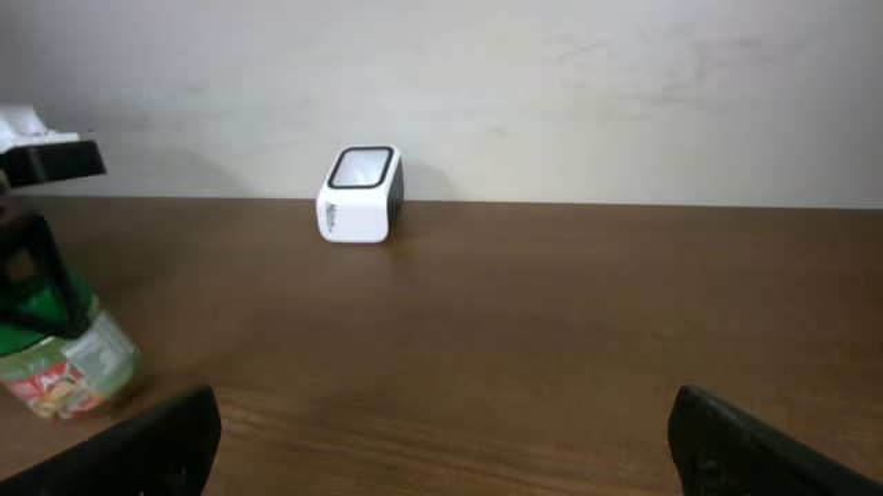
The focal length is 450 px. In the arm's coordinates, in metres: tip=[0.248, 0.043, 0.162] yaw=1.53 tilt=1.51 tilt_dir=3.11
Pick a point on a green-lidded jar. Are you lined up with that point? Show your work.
Green-lidded jar: at (68, 365)
Going straight down, the gripper lands: below the image
Offset right in the image ≈ -0.249 m
Offset up in the image ≈ 0.146 m
Image right, in the arm's axes = (cos(yaw), sin(yaw)) = (cos(1.53), sin(1.53)) = (0.041, 0.999)
Image up, in the arm's axes = (-sin(yaw), cos(yaw)) = (-0.999, 0.041)
Move = offset right × image right + offset up × image up = -0.249 × (0.041, 0.999) + 0.146 × (-0.999, 0.041) = (-0.156, -0.243) m
New position = tip + move = (0.248, 0.043) + (-0.156, -0.243) = (0.092, -0.200) m
Distance to move = √((-0.156)² + (-0.243)²) = 0.289 m
Lined up (within 0.02 m)? 0.289 ≥ 0.02, so no
